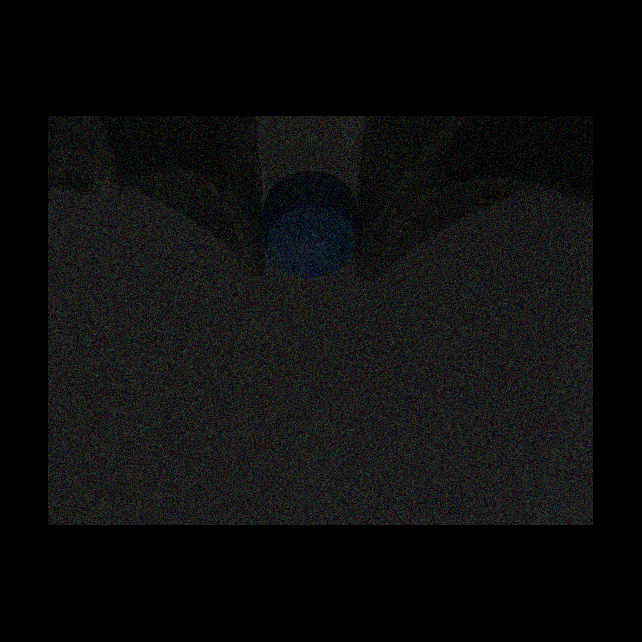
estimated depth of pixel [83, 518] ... 48cm
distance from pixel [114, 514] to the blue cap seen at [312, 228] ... 52cm
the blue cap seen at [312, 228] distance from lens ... 12cm
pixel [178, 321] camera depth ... 52cm
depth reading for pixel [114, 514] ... 48cm
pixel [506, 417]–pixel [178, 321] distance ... 45cm
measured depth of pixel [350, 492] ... 51cm
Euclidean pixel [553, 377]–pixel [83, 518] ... 63cm
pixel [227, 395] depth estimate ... 51cm
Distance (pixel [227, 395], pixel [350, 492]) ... 20cm
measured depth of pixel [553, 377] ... 55cm
